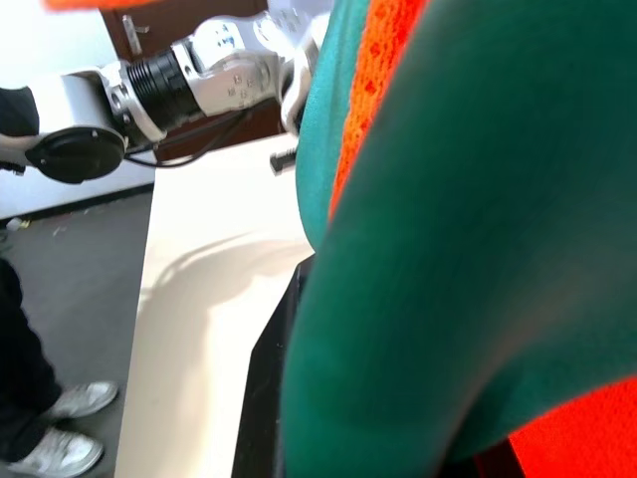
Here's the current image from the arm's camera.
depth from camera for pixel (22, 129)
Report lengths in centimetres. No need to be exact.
27 centimetres
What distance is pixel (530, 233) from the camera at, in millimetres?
51 millimetres
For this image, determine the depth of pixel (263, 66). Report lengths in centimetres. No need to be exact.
30 centimetres
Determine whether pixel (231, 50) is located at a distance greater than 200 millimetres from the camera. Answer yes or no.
Yes
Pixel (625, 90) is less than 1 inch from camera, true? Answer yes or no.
No
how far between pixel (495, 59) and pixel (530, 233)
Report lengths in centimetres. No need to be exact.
2 centimetres
